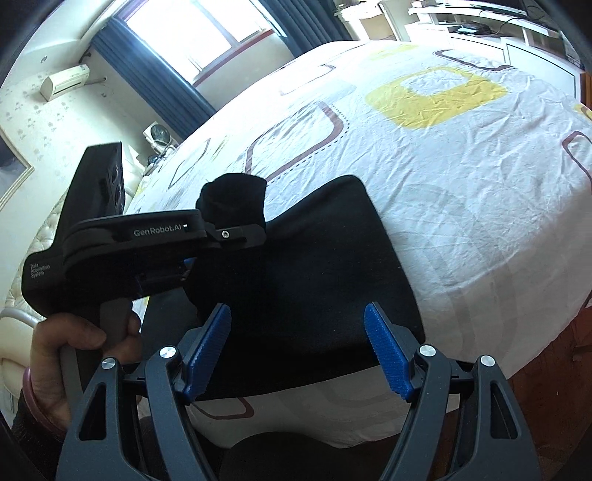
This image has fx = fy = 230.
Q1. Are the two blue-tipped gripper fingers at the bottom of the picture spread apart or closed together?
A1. The two blue-tipped fingers are spread apart.

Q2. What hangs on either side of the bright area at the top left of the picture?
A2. Blue curtains

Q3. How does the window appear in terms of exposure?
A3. The window is overexposed and looks bright white.

Q4. Work out how much farther the spot at (287,202) lies from the camera than the spot at (332,308) does. Answer in a sentence.
A4. It's 0.131 m farther away.

Q5. the depth at the bed sheet at (481,185)? Tell me briefly.
A5. Looks like 0.143 m.

Q6. What's the depth of the point at (332,266) in this frame? Answer in a sentence.
A6. I'd estimate 0.156 m.

